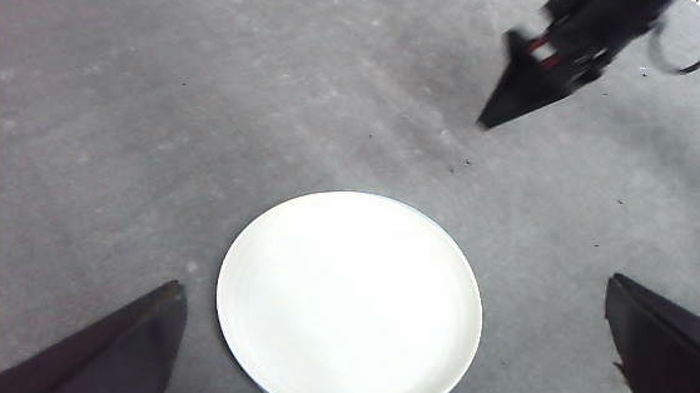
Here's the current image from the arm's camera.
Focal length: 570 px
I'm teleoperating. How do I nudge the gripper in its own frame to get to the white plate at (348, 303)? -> 4.2 cm left, 20.3 cm down, 28.7 cm forward
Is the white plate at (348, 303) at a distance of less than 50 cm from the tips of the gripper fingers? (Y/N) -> Y
